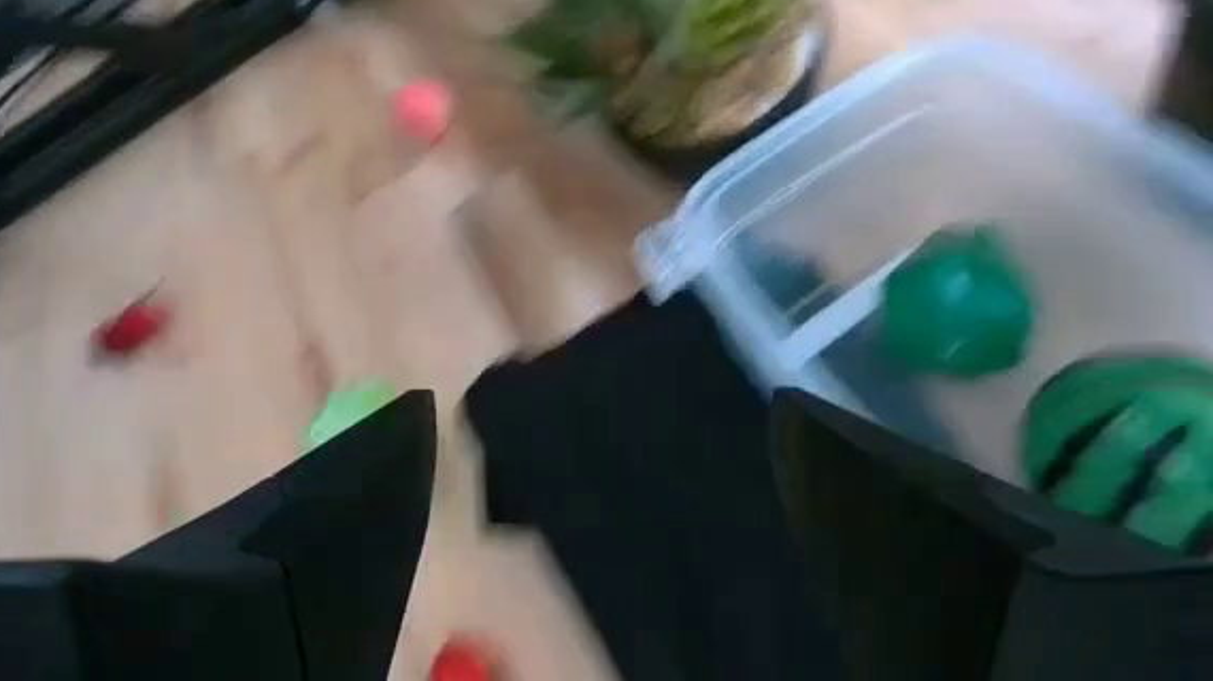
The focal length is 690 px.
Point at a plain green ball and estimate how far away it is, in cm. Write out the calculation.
Pixel: (958, 309)
Edge pixels: (955, 230), (955, 377)
Size in the image = 377 - 230 = 147 px
True size ≈ 5.1 cm
Depth = focal length * true size / size in the image = 690 * 5.1 / 147 = 23.9 cm
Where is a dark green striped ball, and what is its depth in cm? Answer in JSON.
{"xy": [1126, 433], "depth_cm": 17.9}
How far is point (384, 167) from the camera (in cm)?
40.3
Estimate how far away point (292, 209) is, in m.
0.413
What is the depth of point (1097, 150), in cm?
19.9
